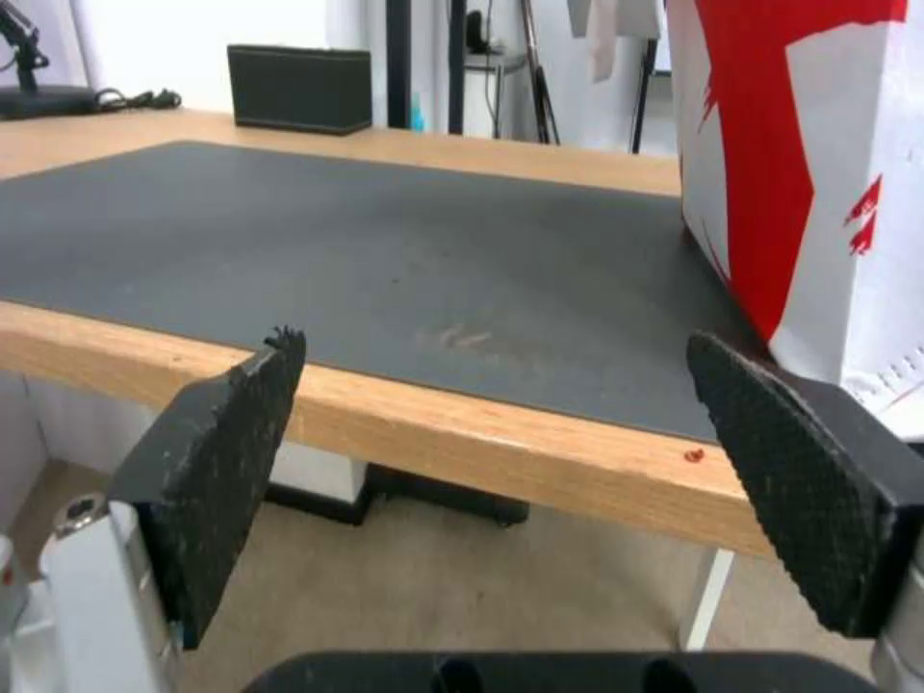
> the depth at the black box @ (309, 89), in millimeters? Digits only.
750
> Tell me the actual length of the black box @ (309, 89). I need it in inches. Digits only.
8.9
